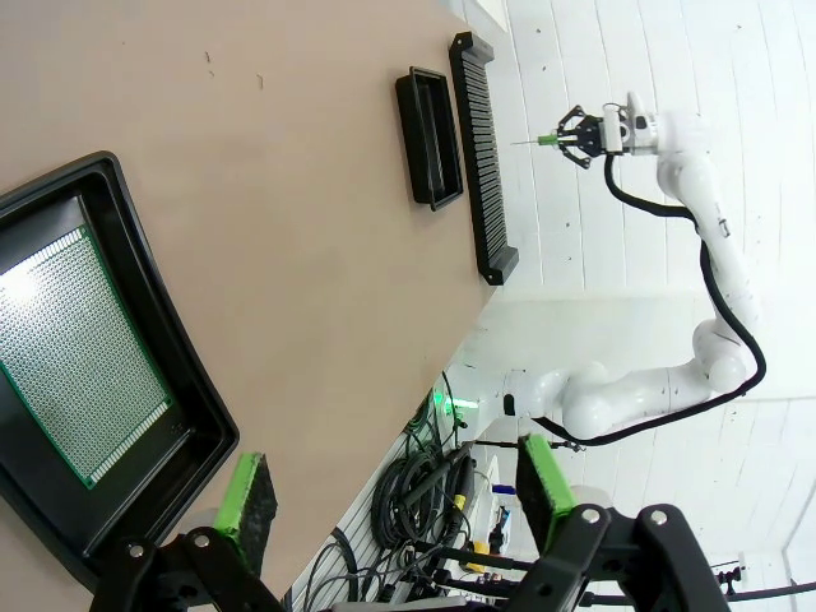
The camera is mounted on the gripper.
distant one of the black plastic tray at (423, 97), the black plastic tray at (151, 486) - The black plastic tray at (423, 97).
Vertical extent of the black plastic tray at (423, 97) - 2.9cm.
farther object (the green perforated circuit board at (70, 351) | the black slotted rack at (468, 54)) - The black slotted rack.
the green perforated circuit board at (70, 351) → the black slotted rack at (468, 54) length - 80.2cm.
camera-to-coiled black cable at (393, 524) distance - 80.2cm.
